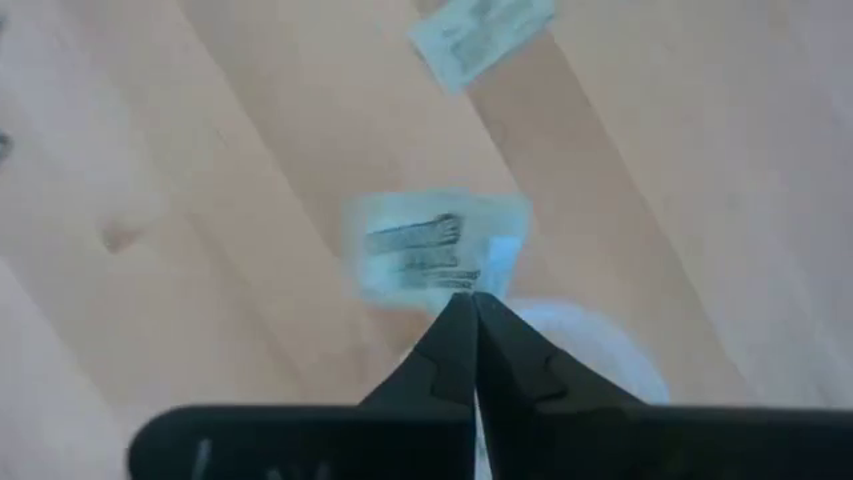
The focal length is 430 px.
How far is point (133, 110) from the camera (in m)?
0.21
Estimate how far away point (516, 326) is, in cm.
8.1
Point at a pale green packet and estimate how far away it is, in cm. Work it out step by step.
Position in the image: (433, 240)
Edge pixels: (347, 252), (519, 252)
Size in pixels = 519 - 347 = 172 px
Real size: about 8.2 cm
Distance from the camera = focal length * real size / size in pixels = 430 * 8.2 / 172 = 20.5 cm
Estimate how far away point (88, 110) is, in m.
0.21
